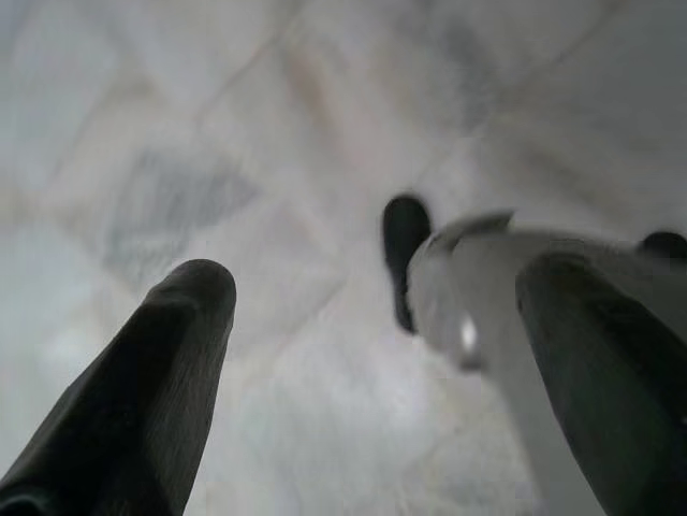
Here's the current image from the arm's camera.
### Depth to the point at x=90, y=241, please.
roughly 620 mm

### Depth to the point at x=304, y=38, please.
roughly 562 mm

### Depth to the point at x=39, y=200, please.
roughly 617 mm

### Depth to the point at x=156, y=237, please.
roughly 611 mm

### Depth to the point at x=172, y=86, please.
roughly 582 mm

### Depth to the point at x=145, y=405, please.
roughly 59 mm

